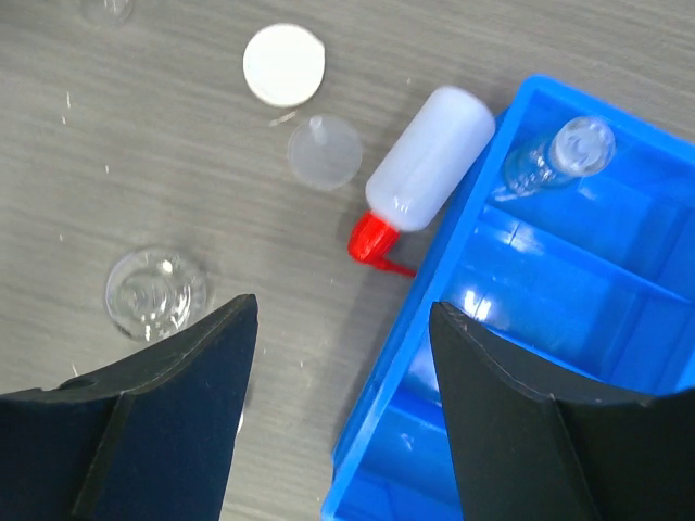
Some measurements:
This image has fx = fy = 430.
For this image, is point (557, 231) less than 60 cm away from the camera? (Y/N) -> Y.
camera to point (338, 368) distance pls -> Around 37.7 cm.
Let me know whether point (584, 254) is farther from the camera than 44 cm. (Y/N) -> N.
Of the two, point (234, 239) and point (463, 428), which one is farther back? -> Point (234, 239).
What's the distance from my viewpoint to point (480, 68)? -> Around 36.5 cm.
